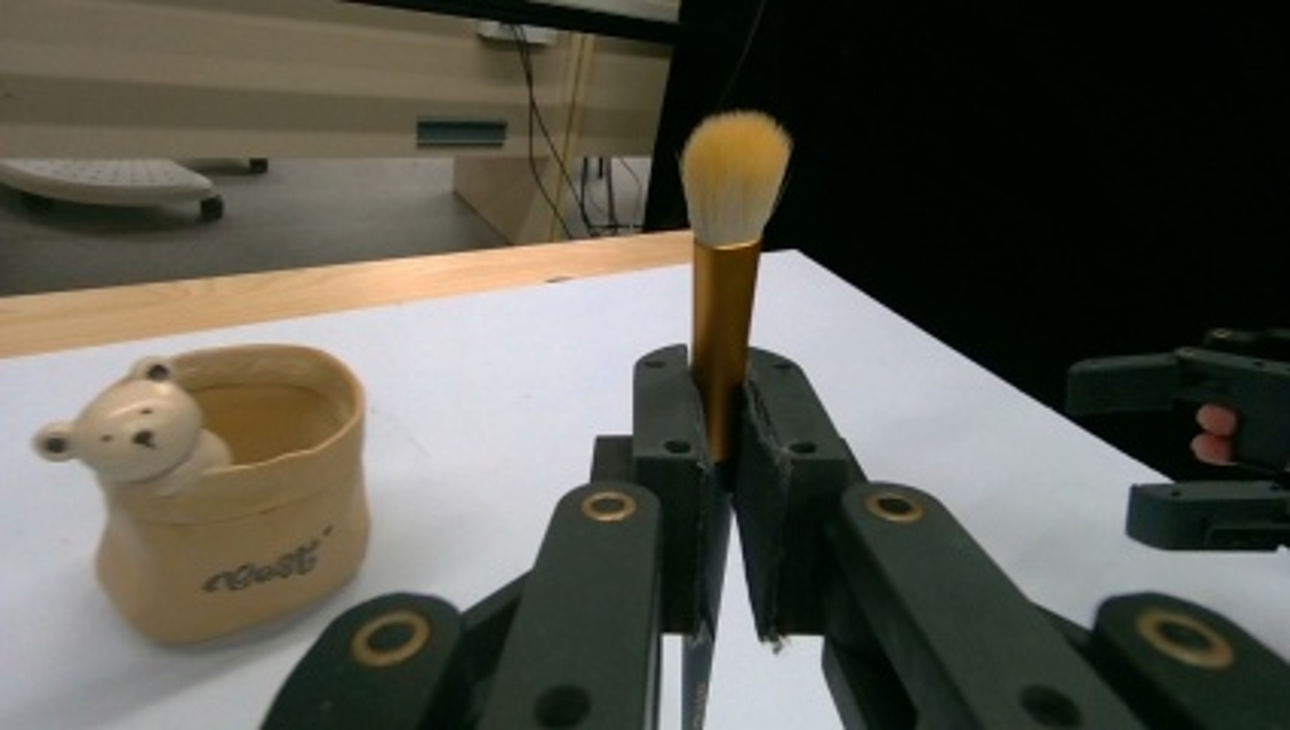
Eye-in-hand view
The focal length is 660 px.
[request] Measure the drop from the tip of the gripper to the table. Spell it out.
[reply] Seventeen centimetres.
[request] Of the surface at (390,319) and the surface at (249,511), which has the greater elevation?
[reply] The surface at (249,511).
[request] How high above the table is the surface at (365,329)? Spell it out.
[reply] Zero centimetres.
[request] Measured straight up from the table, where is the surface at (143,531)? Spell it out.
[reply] Five centimetres.
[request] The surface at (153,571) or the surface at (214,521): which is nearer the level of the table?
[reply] The surface at (153,571).
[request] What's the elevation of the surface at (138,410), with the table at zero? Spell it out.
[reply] Ten centimetres.
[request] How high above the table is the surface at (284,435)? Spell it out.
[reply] Four centimetres.
